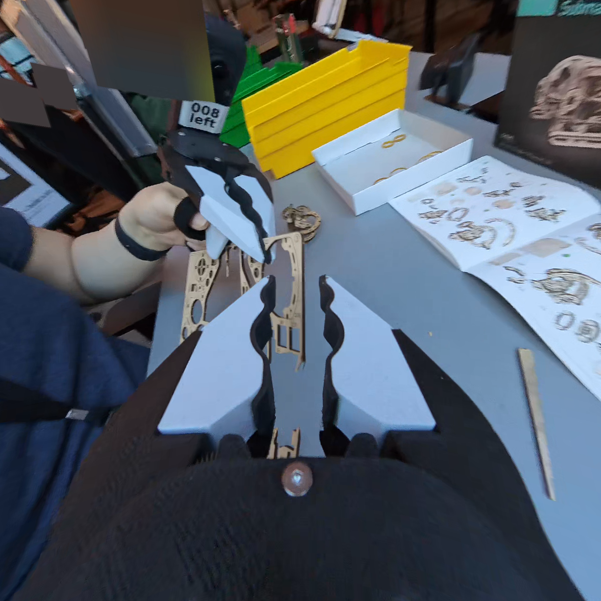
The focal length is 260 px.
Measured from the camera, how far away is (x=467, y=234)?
0.269 metres

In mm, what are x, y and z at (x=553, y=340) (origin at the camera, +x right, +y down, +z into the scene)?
(190, 30, 192)

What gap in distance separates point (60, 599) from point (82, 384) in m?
0.307

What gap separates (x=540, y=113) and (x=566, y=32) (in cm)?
6.6

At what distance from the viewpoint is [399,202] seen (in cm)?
34.9

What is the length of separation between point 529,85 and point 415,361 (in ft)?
1.253

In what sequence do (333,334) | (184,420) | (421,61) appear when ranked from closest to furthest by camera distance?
(184,420), (333,334), (421,61)

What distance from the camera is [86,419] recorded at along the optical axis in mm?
252

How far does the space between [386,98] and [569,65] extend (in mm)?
273

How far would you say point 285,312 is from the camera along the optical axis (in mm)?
172

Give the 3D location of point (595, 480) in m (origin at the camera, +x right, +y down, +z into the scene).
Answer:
(0.173, 0.106, 0.150)

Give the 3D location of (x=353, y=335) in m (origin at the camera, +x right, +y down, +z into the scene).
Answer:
(0.019, 0.013, 0.092)

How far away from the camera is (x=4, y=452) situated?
0.204 meters

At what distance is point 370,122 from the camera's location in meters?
0.451

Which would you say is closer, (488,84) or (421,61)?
(488,84)

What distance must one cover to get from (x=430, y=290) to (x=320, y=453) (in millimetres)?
184

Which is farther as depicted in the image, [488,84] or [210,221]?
[488,84]

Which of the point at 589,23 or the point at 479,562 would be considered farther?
the point at 589,23

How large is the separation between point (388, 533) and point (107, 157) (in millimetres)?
1426

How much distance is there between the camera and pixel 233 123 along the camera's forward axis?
0.677 meters

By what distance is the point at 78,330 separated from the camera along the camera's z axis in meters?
0.299

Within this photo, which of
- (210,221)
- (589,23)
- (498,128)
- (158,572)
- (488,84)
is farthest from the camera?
(488,84)

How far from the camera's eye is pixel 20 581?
206 millimetres
